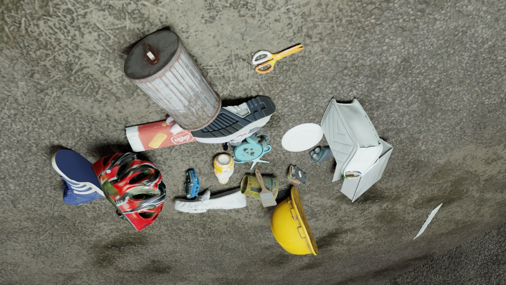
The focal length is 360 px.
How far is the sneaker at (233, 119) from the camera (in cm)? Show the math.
Opposite edges: (195, 139), (274, 103)
True span across the line of sight ≈ 22.5 cm
Span in the image = √((274 - 195)² + (139 - 103)²) = 87 px
Distance from the camera = focal length · true span / span in the image = 360 · 22.5 / 87 = 93.1 cm
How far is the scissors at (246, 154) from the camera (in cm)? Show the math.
Opposite edges: (232, 150), (270, 150)
True span across the line of sight ≈ 12.0 cm
Span in the image = 270 - 232 = 38 px
Distance from the camera = focal length · true span / span in the image = 360 · 12.0 / 38 = 113.7 cm
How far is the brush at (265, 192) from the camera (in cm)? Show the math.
Opposite edges: (256, 168), (270, 206)
True span across the line of sight ≈ 13.1 cm
Span in the image = √((270 - 256)² + (206 - 168)²) = 40 px
Distance from the camera = focal length · true span / span in the image = 360 · 13.1 / 40 = 117.9 cm
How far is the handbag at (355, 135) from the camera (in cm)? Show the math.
Opposite edges: (345, 103), (361, 174)
True span across the line of sight ≈ 20.5 cm
Span in the image = √((361 - 345)² + (174 - 103)²) = 73 px
Distance from the camera = focal length · true span / span in the image = 360 · 20.5 / 73 = 101.1 cm
